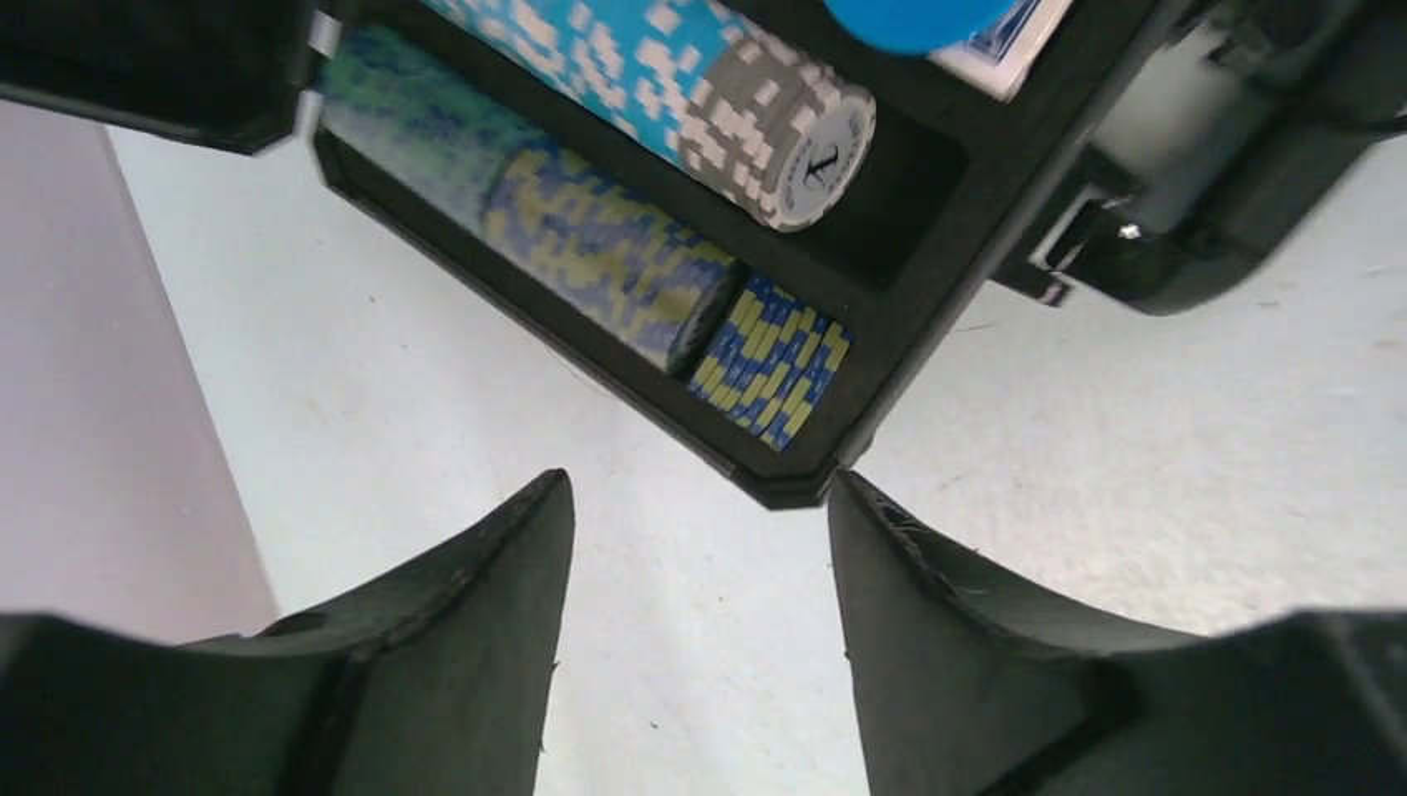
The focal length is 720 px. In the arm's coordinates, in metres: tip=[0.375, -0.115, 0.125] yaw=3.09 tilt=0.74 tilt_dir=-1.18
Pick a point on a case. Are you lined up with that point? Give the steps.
Case: at (984, 191)
Spot straight below the gripper: (766, 427)
Offset right in the image ≈ 0.051 m
Offset up in the image ≈ 0.061 m
Image right, in the arm's axes = (cos(yaw), sin(yaw)) = (cos(3.09), sin(3.09)) = (-0.999, 0.052)
Image up, in the arm's axes = (-sin(yaw), cos(yaw)) = (-0.052, -0.999)
Move = offset right × image right + offset up × image up = 0.051 × (-0.999, 0.052) + 0.061 × (-0.052, -0.999) = (-0.054, -0.058) m
New position = tip + move = (0.375, -0.115) + (-0.054, -0.058) = (0.321, -0.173) m
Distance to move = √((-0.054)² + (-0.058)²) = 0.079 m
Lined up (within 0.02 m)? 0.079 ≥ 0.02, so no
